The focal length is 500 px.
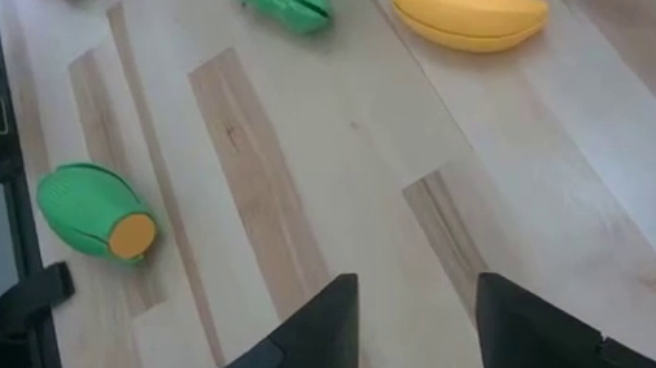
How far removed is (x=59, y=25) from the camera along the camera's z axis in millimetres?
423

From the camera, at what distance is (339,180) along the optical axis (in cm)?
28.6

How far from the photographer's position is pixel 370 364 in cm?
24.7

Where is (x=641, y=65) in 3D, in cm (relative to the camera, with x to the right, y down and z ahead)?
(15.8, -6.0, 24.3)

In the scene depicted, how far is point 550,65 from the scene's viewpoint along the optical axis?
0.857ft

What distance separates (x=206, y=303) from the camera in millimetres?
293

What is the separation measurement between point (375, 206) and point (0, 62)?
0.351 m

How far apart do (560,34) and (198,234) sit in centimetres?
23.5

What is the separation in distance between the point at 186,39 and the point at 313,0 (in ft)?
0.368

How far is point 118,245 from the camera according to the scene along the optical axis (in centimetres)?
28.7

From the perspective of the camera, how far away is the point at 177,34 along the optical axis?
14.60 inches

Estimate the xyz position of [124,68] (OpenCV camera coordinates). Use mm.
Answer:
(-145, -82, 379)

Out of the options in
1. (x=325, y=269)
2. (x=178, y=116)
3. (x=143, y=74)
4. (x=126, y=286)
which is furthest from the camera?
(x=143, y=74)

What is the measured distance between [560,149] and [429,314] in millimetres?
106

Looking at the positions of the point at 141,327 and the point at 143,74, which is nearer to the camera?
the point at 141,327

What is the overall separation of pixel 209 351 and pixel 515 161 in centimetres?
19.5

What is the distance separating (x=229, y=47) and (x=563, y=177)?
22.9cm

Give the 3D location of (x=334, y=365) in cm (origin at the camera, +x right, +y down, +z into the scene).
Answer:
(0.1, 2.6, 7.2)

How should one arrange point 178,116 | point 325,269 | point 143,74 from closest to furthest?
point 325,269 < point 178,116 < point 143,74

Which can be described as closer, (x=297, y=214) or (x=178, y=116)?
(x=297, y=214)

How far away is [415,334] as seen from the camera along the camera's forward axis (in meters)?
0.244

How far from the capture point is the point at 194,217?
1.033 ft

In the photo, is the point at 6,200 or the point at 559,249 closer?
the point at 559,249
